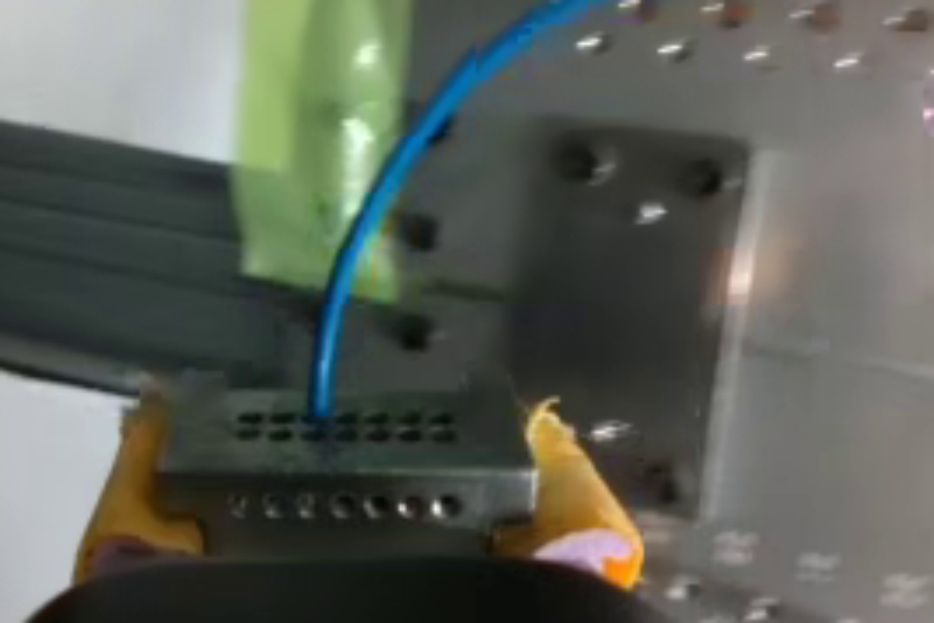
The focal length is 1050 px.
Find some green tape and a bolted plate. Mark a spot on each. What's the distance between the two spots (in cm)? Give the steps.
Green tape: pixel (327, 68), depth: about 29.6 cm
Bolted plate: pixel (634, 278), depth: about 27.1 cm
Gap across the image: about 9.9 cm
Depth gap = 29.6 - 27.1 = 2.5 cm
Straight-line distance = sqrt(gap across the image^2 + depth gap^2) = sqrt(9.9^2 + 2.5^2) = 10.2 cm
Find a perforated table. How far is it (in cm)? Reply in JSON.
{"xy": [911, 208], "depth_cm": 24.6}
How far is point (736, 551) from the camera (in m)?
0.276
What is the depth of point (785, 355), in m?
0.263
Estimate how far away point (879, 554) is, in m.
0.262
